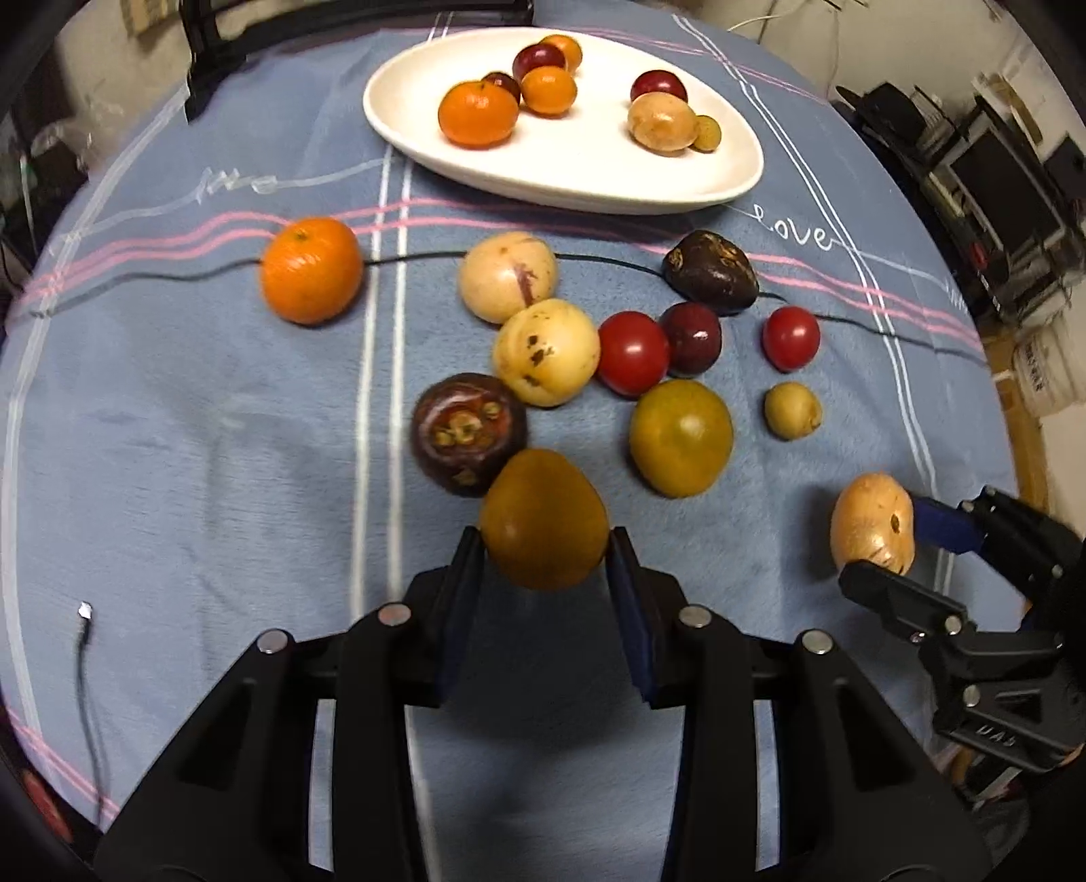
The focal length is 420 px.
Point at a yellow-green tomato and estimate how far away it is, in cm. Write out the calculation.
Position in the image: (544, 353)
Edge pixels: (511, 388), (585, 314)
Span in pixels = sqrt((585 - 511)^2 + (388 - 314)^2) = 105 px
Physical span: about 3.6 cm
Depth = focal length * physical span / span in pixels = 420 * 3.6 / 105 = 14.4 cm
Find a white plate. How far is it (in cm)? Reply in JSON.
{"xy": [578, 160], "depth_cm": 20.2}
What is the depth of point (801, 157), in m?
0.251
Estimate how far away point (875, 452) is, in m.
0.176
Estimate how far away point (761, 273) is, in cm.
19.9
